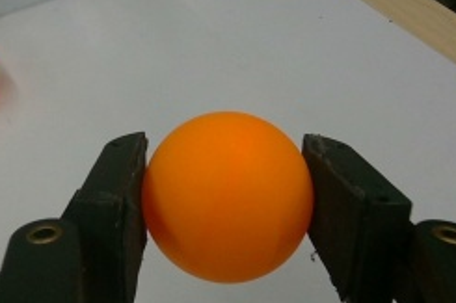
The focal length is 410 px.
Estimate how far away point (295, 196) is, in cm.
8.6
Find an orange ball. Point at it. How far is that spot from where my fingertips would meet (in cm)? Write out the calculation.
Where the fingertips would meet: at (222, 173), depth ≈ 11.2 cm
Orange ball: at (228, 183), depth ≈ 8.2 cm
Forward = object depth − fingertip depth = 8.2 − 11.2 = -3.0 cm
Right of the fingertips ≈ -0.1 cm
Down from the fingertips ≈ 0.0 cm
Distance = √(forward² + right² + down²) = √((-3.0)² + (-0.1)² + 0.0²) = 3.0 cm
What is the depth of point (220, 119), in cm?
9.2
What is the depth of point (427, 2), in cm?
38.6
